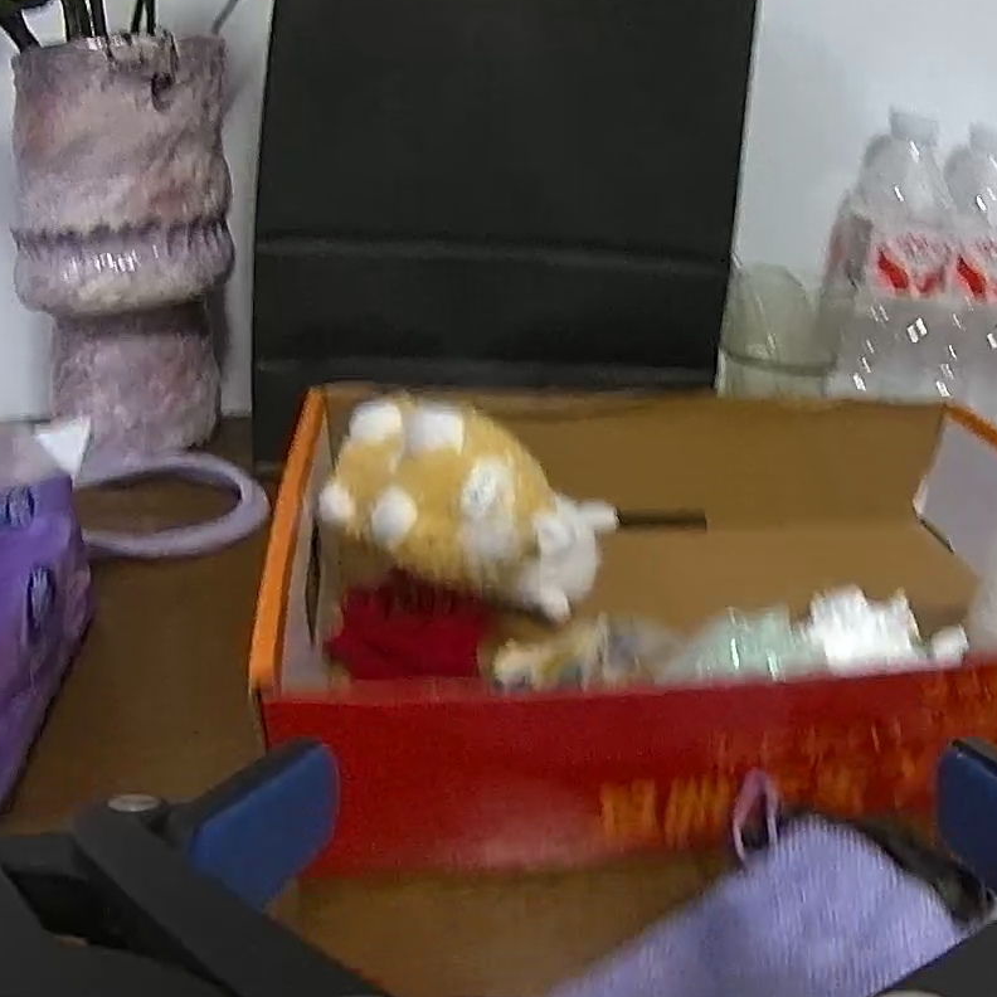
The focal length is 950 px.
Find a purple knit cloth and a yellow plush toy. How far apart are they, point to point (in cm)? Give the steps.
Purple knit cloth: pixel (822, 922), depth ~ 22.1 cm
Yellow plush toy: pixel (431, 484), depth ~ 28.5 cm
Gap in the image plane ~ 15.8 cm
Depth gap = 28.5 - 22.1 = 6.4 cm
Distance = sqrt(gap in the image plane**2 + depth gap**2) = sqrt(15.8**2 + 6.4**2) = 17.0 cm
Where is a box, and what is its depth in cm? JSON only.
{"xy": [808, 495], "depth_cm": 48.4}
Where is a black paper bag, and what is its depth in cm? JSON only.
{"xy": [501, 137], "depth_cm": 44.7}
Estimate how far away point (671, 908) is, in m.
0.253
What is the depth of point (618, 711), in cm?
23.2
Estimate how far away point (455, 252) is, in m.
0.465
